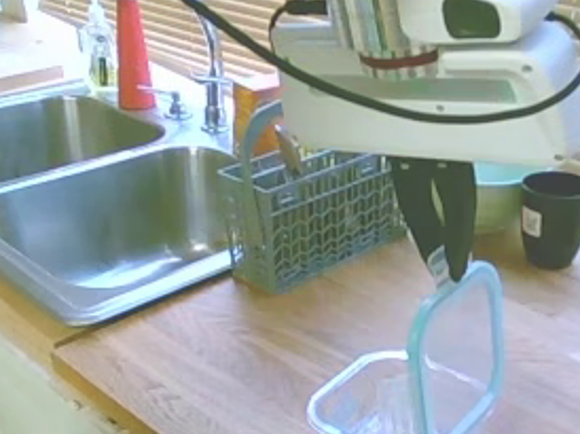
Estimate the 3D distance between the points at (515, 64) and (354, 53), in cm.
10.6
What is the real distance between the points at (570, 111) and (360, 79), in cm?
13.2
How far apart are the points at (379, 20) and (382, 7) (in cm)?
0.7
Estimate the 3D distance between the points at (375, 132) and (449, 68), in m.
0.071
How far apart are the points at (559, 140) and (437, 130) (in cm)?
7.8
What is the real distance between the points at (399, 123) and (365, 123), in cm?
2.5
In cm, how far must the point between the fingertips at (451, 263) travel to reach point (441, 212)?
5.0
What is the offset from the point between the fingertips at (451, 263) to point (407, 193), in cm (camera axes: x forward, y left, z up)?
-3.1, 3.2, 4.5
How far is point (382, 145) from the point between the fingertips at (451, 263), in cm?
10.2
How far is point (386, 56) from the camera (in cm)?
48.1
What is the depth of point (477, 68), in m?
0.467
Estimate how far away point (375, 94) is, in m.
0.510
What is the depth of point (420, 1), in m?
0.436
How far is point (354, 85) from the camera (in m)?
0.518
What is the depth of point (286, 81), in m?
0.540
